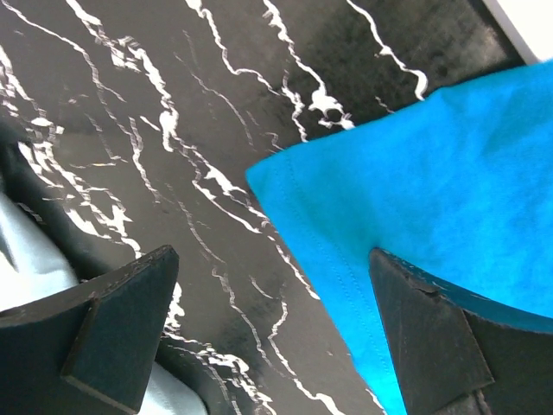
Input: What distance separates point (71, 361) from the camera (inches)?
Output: 2.8 in
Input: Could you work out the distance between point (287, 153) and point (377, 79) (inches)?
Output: 1.8 in
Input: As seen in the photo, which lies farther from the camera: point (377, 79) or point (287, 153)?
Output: point (287, 153)
